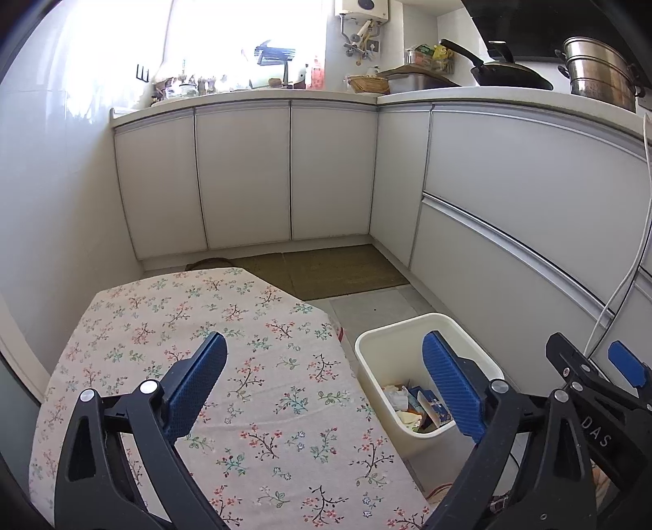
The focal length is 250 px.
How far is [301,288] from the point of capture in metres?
1.008

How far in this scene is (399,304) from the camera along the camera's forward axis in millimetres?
931

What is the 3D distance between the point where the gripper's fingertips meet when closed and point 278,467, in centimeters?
23.5

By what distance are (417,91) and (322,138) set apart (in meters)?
0.460

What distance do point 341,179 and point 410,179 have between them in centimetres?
35.2

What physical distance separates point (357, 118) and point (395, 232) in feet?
1.776

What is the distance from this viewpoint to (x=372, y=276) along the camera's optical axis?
1.097 m

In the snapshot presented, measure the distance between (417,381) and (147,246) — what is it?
1.227 metres

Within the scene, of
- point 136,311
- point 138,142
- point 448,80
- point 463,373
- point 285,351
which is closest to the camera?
point 463,373

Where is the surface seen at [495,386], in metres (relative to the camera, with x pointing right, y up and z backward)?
(0.057, -0.041, -0.064)

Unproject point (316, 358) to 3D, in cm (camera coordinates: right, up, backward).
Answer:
(-1.6, -14.7, -38.7)

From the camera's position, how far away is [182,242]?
1033 millimetres

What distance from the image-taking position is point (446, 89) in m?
0.548

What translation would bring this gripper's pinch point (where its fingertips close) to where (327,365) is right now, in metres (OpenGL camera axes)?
(0.003, -0.120, -0.245)

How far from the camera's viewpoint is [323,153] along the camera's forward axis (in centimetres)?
102.3

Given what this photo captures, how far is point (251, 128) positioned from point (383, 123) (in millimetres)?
569

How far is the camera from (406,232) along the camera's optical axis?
958 millimetres

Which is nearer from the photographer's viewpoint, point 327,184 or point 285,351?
point 285,351

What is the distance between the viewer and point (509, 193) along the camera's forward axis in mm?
470

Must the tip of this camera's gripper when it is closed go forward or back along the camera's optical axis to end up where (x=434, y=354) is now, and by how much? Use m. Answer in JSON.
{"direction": "back", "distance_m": 0.032}

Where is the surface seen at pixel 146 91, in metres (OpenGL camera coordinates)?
(-1.018, 0.995, -0.878)

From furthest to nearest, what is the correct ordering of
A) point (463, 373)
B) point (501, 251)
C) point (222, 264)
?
point (222, 264) → point (501, 251) → point (463, 373)

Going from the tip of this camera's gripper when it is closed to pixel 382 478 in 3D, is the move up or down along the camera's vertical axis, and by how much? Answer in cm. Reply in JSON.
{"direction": "down", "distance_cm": 21.6}

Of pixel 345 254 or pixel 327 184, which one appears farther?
pixel 345 254

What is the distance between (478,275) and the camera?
617 millimetres

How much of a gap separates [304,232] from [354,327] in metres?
0.560

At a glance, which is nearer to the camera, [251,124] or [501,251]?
[501,251]
